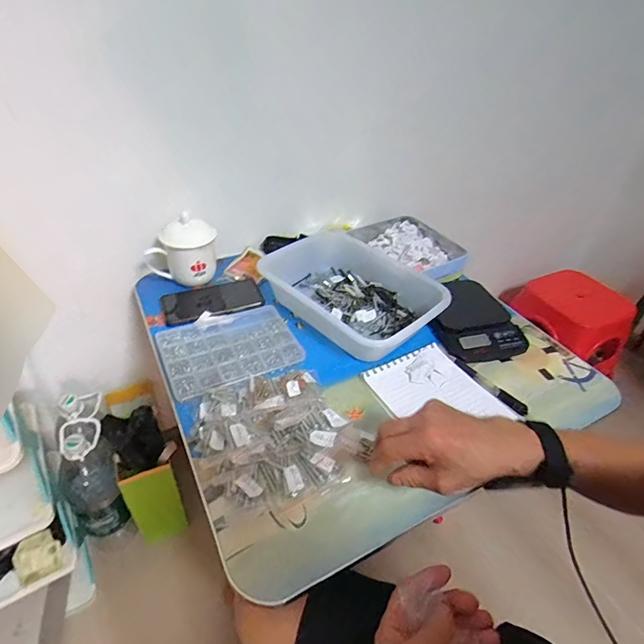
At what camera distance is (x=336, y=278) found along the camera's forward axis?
0.797m

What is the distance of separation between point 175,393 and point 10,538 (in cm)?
34.5

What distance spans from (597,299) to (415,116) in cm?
89.6

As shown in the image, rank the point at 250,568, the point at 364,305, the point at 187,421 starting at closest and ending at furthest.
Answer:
1. the point at 250,568
2. the point at 187,421
3. the point at 364,305

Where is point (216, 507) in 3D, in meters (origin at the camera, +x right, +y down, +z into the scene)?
(-0.114, 0.201, 0.448)

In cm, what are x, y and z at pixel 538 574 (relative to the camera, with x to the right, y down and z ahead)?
(45.8, 53.3, 87.6)

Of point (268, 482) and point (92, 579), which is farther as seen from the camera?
point (92, 579)

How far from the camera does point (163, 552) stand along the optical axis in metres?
0.853

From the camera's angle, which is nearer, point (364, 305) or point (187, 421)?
point (187, 421)

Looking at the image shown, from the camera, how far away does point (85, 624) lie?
0.768 meters

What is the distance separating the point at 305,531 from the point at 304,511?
23 mm

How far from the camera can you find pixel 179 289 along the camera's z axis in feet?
2.432

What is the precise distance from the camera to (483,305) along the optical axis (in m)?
0.702

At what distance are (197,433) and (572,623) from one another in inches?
34.54

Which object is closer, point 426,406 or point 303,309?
point 426,406

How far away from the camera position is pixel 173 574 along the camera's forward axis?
2.766 feet

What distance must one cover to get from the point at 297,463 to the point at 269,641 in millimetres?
180

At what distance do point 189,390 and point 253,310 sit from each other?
19.1cm

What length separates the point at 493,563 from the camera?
0.902 meters

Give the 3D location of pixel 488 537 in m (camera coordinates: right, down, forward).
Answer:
(0.367, 0.475, 0.914)

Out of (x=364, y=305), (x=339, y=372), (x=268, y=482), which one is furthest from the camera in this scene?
(x=364, y=305)

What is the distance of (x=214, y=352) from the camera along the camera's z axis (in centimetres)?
61.4

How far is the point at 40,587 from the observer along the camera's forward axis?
68.3 cm
